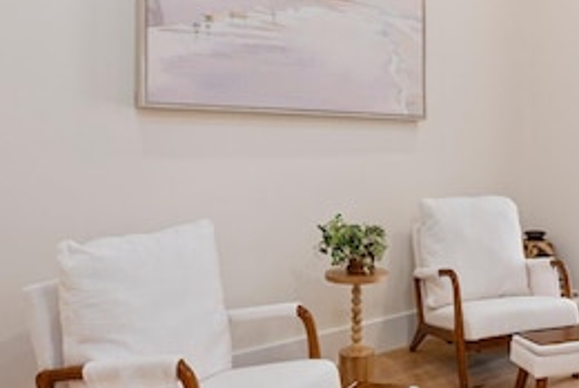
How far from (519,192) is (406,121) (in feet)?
3.96

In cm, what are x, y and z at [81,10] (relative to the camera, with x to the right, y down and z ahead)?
(-84, -78, 284)

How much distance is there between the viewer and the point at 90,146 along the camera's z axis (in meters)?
2.90

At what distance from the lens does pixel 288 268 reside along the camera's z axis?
3.39 m

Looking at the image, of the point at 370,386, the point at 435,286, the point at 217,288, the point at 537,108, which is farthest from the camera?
the point at 537,108

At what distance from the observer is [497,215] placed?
3.58 meters

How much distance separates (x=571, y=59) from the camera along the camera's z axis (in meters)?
3.93

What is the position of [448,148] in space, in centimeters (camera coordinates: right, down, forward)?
(104, -29, 394)

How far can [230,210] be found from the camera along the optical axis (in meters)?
3.23

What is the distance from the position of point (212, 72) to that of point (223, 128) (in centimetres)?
28

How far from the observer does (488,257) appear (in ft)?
11.4

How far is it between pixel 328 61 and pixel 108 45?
1.08 m

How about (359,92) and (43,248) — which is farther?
(359,92)

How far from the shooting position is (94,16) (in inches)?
113

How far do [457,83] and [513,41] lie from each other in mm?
668

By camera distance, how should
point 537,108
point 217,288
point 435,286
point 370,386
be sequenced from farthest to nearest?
point 537,108
point 435,286
point 217,288
point 370,386

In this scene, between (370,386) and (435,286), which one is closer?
(370,386)

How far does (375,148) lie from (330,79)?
51 cm

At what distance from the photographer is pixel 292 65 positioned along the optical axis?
10.7ft

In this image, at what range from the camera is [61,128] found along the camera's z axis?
2.84 meters

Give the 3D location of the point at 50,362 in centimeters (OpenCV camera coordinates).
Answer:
(-74, 53, 232)

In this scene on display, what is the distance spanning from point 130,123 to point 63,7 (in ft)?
1.77
